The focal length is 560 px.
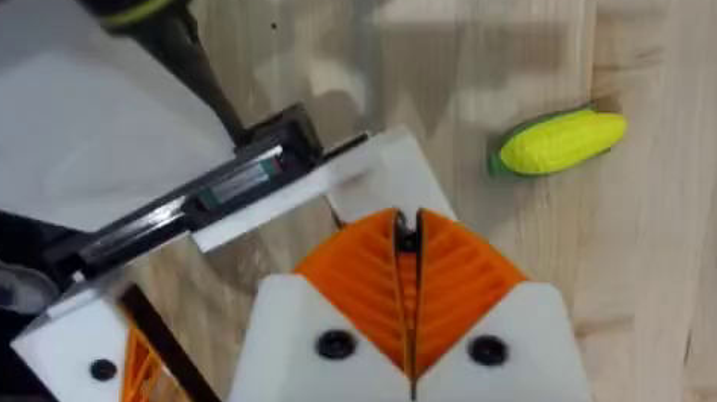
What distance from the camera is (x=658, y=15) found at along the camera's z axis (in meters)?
0.347

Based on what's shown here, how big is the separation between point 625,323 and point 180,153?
36.1 centimetres

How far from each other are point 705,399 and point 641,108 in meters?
0.241

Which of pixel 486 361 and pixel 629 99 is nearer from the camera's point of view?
pixel 486 361

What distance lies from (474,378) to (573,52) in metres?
0.303

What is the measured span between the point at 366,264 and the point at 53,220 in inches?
3.73

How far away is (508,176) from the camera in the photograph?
0.381 m

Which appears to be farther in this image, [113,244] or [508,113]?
[508,113]

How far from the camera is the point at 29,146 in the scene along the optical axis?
136 millimetres

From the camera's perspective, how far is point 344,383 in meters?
0.112

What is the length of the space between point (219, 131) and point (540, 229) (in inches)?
10.67

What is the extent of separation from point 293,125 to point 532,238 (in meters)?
0.255

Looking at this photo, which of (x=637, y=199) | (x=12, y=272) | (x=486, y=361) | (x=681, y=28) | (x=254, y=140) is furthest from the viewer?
(x=12, y=272)

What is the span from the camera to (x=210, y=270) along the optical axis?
0.414 m

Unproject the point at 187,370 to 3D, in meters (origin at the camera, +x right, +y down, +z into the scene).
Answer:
(-0.073, 0.073, 0.243)

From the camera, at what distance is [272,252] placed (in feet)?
1.336

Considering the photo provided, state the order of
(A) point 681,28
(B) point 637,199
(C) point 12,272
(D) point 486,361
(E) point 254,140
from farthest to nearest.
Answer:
(C) point 12,272 > (B) point 637,199 > (A) point 681,28 > (E) point 254,140 > (D) point 486,361

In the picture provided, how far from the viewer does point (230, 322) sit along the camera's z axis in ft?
1.392

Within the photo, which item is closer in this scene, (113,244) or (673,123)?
(113,244)

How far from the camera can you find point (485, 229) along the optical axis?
39.2 centimetres

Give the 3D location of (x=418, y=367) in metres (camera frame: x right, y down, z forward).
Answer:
(0.013, 0.036, 0.119)

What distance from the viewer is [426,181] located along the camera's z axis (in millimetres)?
208

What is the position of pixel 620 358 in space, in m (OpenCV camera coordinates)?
(0.201, 0.122, 0.412)
